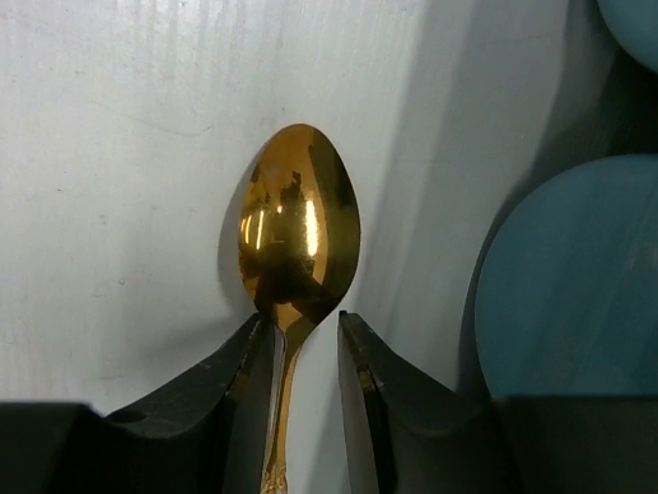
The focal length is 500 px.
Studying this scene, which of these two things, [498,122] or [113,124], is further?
[498,122]

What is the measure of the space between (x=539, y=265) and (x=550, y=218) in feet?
0.05

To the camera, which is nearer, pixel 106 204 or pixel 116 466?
pixel 116 466

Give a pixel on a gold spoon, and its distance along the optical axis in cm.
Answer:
(297, 223), 12.7 cm

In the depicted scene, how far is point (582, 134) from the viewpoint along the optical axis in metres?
0.19

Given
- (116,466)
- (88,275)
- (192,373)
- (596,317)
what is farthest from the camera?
(596,317)

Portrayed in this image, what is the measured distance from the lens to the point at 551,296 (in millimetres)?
153

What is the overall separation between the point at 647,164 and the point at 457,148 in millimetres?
51

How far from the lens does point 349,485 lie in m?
0.20

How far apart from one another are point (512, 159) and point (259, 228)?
0.327 feet

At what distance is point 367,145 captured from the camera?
0.472 ft

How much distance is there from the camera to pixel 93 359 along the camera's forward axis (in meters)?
0.12

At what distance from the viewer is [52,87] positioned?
0.322 feet

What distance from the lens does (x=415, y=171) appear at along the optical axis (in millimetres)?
157

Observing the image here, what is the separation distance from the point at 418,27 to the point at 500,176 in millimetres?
64

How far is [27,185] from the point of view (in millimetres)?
102

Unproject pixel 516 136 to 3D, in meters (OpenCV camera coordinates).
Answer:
(0.063, -0.037, 0.174)

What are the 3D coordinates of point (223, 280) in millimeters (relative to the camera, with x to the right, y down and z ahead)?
(-29, 9, 136)
